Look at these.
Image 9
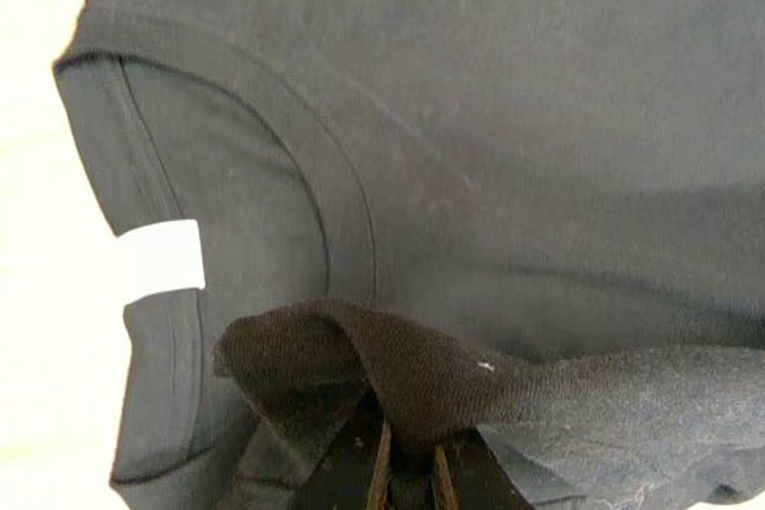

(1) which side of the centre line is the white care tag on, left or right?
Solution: left
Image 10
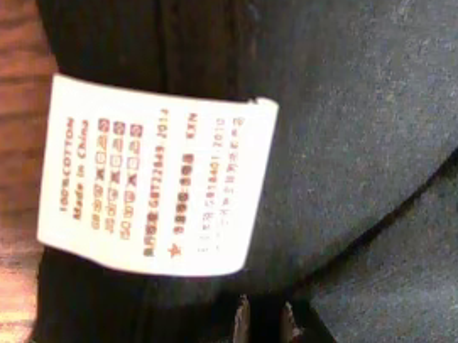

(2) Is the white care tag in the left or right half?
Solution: left
